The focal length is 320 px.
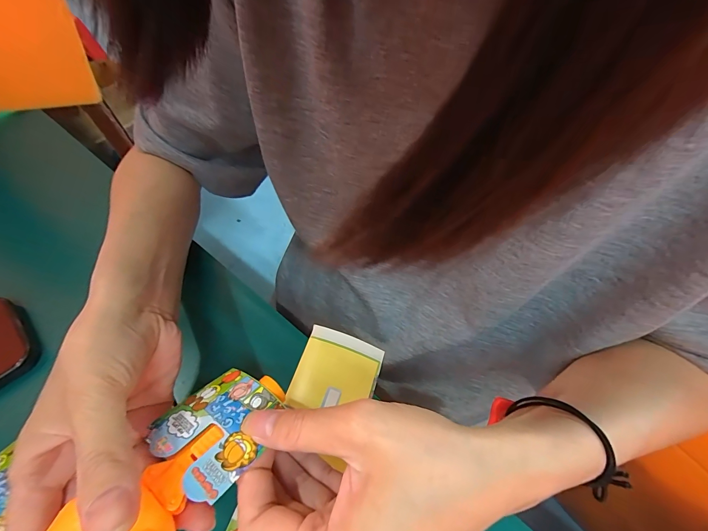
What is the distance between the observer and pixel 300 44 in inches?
8.62

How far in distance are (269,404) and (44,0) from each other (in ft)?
1.876

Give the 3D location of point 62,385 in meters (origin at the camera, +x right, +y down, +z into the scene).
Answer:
(-0.135, 0.056, 0.149)

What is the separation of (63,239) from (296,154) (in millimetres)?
397

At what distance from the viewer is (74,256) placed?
1.524ft

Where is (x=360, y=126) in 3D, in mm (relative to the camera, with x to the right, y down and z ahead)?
(4, -98, 230)

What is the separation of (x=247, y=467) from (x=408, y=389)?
0.777 ft

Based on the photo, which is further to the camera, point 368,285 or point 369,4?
point 368,285

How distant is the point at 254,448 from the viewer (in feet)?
0.526

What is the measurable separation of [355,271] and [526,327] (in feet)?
0.532

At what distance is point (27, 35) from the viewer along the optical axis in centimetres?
40.0

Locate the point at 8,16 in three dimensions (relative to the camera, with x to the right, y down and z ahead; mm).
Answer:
(-396, -285, 373)

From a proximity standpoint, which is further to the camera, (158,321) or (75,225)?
(75,225)

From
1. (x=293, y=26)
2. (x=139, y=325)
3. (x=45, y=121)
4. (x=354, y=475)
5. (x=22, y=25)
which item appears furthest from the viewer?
(x=45, y=121)

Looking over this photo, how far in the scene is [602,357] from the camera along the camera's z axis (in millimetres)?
230

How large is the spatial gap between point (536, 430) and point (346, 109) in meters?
0.218

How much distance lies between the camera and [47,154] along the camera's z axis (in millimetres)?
441

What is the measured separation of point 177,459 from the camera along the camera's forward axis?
155 mm

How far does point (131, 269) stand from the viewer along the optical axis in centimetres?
20.5

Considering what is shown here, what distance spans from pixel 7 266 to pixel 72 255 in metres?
0.079

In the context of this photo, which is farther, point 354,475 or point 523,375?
point 523,375

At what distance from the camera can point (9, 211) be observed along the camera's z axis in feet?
1.248

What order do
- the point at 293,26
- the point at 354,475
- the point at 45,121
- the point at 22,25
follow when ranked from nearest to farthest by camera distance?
the point at 354,475 → the point at 293,26 → the point at 22,25 → the point at 45,121
